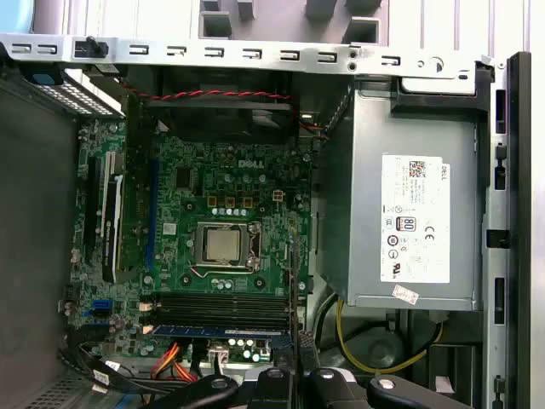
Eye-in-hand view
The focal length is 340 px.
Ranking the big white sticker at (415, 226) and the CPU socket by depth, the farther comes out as the CPU socket.
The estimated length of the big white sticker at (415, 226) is 77 mm.
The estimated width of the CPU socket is 64 mm.
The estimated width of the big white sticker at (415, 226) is 42 mm.
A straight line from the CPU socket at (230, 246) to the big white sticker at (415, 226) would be 188 mm long.
